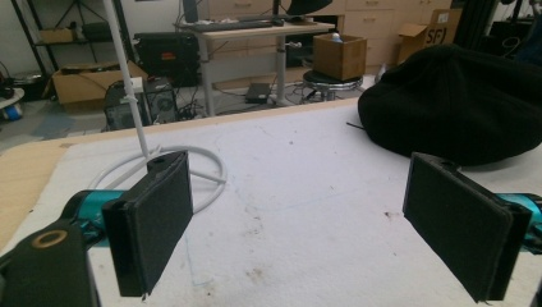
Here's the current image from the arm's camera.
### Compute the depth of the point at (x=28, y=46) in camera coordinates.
Approximately 2.48 metres.

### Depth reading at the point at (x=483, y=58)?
Approximately 0.31 metres.

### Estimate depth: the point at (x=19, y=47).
Approximately 2.47 metres.

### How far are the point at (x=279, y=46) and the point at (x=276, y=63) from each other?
Approximately 0.12 metres.

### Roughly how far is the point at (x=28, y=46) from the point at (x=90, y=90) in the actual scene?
Approximately 0.88 metres.

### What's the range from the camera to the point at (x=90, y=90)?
Approximately 2.23 metres.

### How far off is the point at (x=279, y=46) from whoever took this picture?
Approximately 2.01 metres.

